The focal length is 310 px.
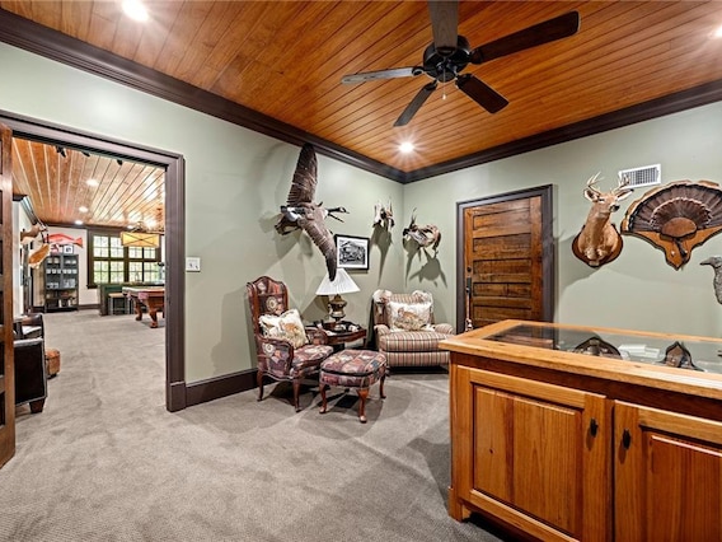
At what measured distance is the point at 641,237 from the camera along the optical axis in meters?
3.28

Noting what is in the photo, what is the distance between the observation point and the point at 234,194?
314 cm

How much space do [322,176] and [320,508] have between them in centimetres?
346

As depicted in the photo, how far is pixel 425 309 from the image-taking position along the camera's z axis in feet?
13.9

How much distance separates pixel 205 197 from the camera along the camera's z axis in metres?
2.93

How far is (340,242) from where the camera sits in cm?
426

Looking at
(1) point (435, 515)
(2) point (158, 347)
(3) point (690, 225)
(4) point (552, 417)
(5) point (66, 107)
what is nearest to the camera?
(4) point (552, 417)

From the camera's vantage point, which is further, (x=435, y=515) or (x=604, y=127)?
(x=604, y=127)

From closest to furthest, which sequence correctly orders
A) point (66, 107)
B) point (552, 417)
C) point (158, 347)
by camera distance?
1. point (552, 417)
2. point (66, 107)
3. point (158, 347)

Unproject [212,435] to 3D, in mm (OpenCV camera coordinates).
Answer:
(-1090, 1205, 2240)

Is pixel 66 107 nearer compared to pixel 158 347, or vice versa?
pixel 66 107

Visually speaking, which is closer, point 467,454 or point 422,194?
point 467,454

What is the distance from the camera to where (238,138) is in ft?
10.4

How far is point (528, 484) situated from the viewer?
1320mm

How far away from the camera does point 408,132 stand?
378cm

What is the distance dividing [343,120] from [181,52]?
1623 mm

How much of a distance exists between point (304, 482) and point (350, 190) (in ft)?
11.6

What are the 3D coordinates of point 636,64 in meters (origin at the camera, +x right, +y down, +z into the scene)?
(2.18, -1.65, 2.61)

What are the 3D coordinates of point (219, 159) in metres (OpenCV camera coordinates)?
(-1.41, -1.10, 3.02)

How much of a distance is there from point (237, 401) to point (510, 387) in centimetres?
247

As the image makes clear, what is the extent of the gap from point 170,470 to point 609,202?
4.17m

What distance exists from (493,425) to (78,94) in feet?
11.2

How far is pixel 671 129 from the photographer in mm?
3157
